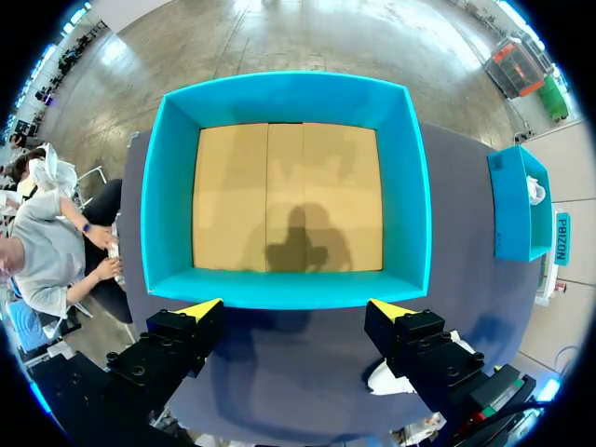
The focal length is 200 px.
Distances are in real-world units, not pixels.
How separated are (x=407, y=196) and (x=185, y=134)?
381 mm

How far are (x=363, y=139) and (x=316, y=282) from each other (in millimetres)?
278

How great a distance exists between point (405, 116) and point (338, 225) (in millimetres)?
215

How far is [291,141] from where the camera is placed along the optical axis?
1.107 feet

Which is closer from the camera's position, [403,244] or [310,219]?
[403,244]

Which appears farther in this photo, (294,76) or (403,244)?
(403,244)

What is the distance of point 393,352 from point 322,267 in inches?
10.48

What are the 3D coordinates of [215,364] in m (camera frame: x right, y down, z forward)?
(-0.184, 0.310, 0.342)

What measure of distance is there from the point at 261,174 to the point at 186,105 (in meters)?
0.19

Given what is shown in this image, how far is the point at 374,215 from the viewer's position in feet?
1.12

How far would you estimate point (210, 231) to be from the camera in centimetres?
33.7

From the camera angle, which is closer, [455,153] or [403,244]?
[403,244]

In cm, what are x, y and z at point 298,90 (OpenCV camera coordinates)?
(0.3, -20.3, 24.0)

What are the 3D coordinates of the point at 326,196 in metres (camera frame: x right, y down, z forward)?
(0.053, -0.056, 0.339)

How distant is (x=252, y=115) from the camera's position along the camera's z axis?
1.012 feet

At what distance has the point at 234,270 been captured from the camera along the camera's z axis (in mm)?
338

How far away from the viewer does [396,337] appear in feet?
0.24

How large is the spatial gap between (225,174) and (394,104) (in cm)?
31.7

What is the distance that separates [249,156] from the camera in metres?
0.34

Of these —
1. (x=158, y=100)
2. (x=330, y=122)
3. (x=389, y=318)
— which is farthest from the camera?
(x=158, y=100)

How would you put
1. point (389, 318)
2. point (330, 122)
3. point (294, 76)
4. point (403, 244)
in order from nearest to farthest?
point (389, 318) < point (294, 76) < point (403, 244) < point (330, 122)

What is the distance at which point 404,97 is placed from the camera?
0.21 m

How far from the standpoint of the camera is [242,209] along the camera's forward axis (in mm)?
338
